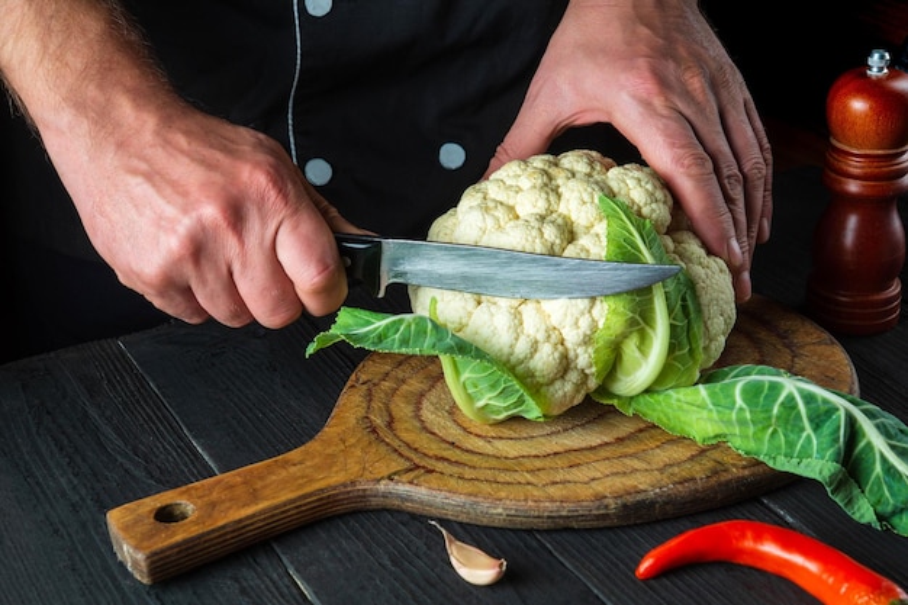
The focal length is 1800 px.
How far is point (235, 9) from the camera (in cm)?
110.6
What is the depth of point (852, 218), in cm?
100.8
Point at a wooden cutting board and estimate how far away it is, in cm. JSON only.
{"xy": [473, 460], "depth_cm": 89.5}
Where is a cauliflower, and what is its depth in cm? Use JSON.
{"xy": [563, 328], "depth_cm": 91.5}
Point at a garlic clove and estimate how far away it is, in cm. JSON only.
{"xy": [472, 560], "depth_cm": 82.9}
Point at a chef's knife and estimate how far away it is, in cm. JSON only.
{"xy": [489, 269], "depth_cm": 90.9}
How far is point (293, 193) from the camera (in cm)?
90.0
